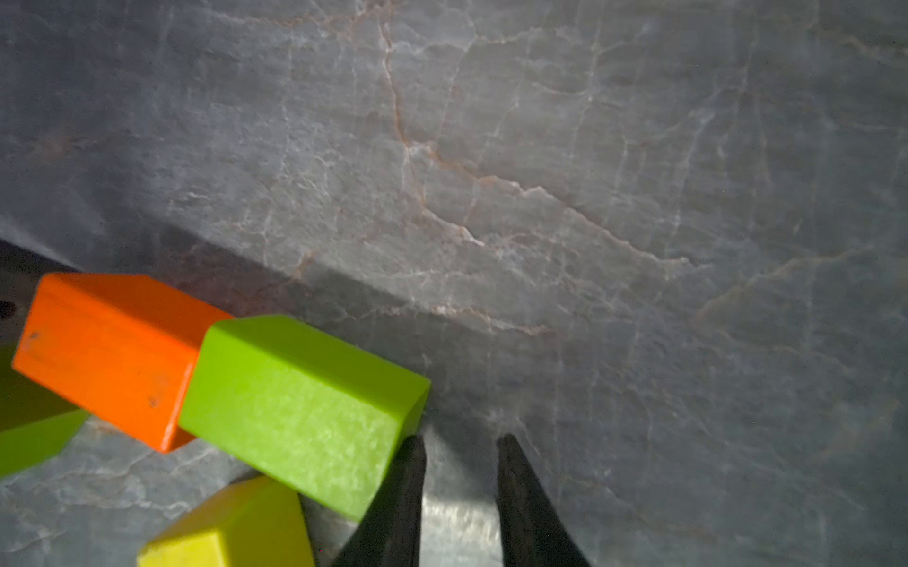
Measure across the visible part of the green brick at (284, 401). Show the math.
True size ≈ 5.6 cm
Edges: (196, 362), (395, 451)
Size in the image = √((395 - 196)² + (451 - 362)²) = 218 px
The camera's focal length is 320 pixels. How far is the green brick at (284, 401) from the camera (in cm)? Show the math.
Depth = focal length × true size / size in the image = 320 × 5.6 / 218 = 8.2 cm
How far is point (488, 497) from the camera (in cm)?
10.6
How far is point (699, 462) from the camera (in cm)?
9.8
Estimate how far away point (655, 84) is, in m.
0.104
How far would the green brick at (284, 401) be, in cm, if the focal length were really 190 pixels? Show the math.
Depth = focal length × true size / size in the image = 190 × 5.6 / 218 = 4.9 cm
